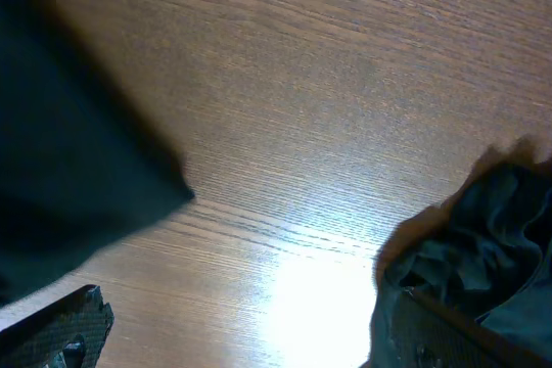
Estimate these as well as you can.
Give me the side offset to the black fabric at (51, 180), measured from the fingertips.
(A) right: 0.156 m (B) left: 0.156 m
(B) left: 0.156 m

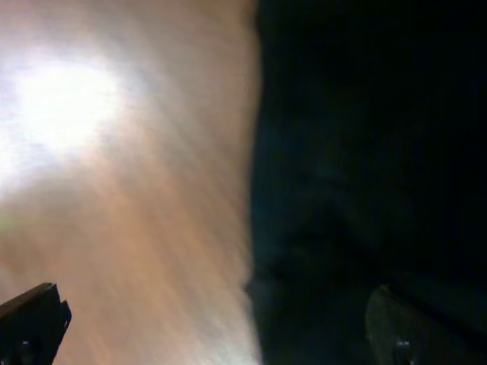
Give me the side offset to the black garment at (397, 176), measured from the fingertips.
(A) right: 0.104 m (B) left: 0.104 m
(A) right: 0.104 m

